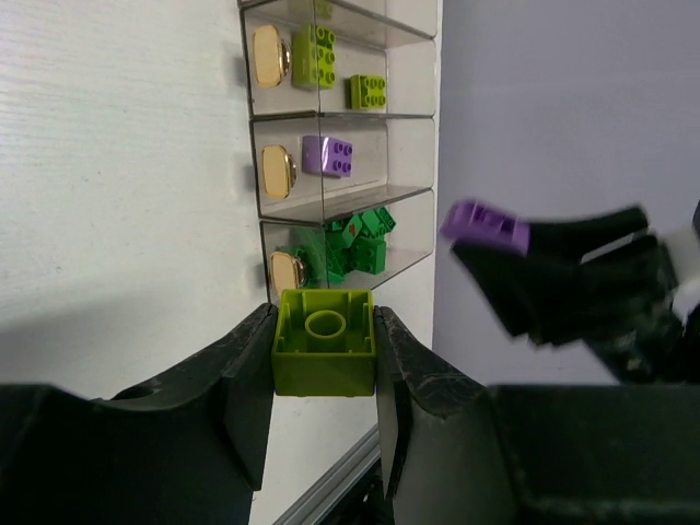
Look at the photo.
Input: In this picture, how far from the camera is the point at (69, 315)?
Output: Around 9.6 in.
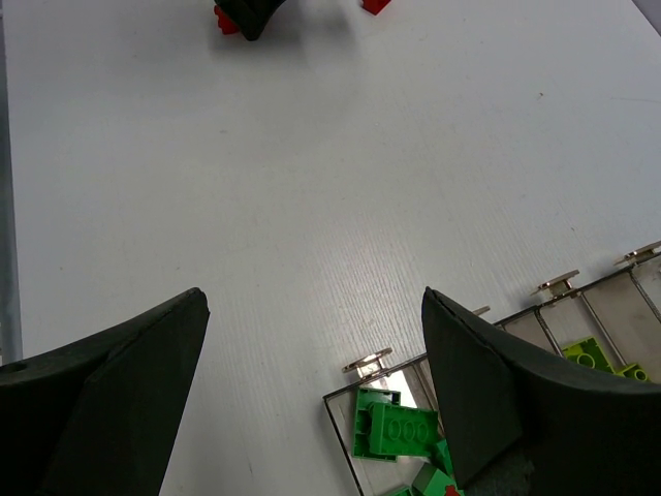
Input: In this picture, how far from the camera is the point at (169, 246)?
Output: Around 14.1 in.
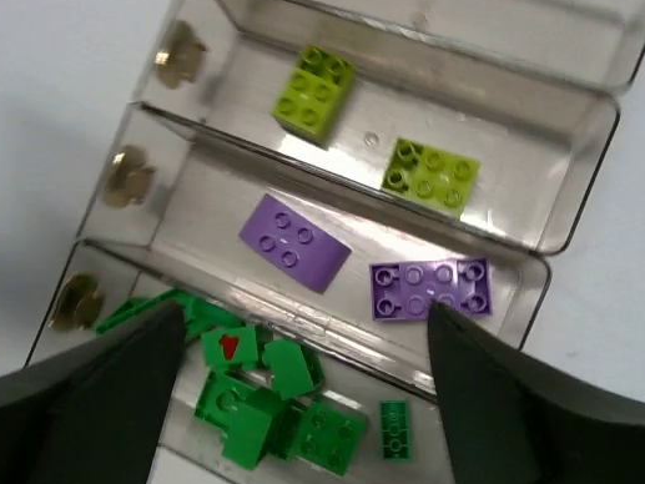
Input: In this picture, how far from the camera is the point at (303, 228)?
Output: Around 11.0 in.
